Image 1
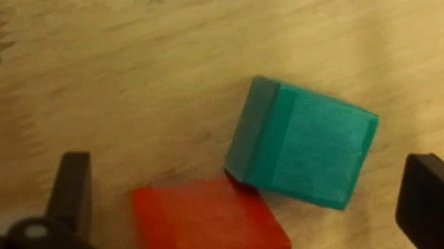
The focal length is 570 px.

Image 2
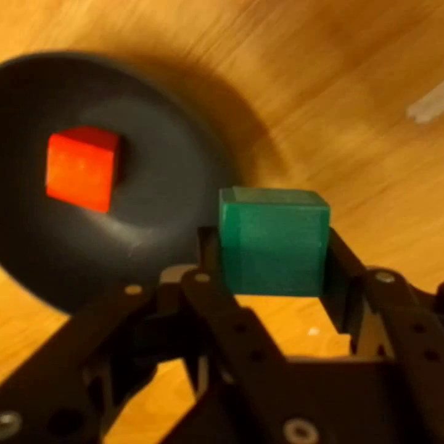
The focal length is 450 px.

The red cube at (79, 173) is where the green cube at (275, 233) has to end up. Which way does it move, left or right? left
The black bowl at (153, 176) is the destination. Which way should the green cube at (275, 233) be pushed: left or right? left
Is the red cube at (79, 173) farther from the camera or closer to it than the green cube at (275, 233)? farther
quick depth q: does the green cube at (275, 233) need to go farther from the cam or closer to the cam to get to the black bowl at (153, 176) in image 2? farther
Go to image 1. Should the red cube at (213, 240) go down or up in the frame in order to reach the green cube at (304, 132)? up
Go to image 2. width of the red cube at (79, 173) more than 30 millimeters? yep
